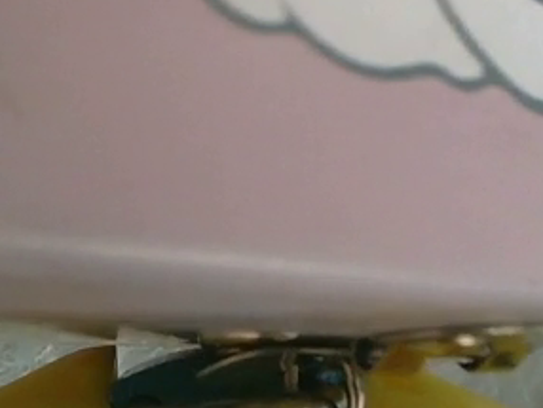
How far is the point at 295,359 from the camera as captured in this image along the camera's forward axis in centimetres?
7.0

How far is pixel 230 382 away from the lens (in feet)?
0.223

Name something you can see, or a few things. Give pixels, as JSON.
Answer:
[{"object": "cartoon-print tin", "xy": [187, 37]}]

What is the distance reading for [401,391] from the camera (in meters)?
0.082

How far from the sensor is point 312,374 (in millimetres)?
70

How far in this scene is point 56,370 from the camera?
3.34 inches

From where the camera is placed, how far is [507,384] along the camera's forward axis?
21.1 cm
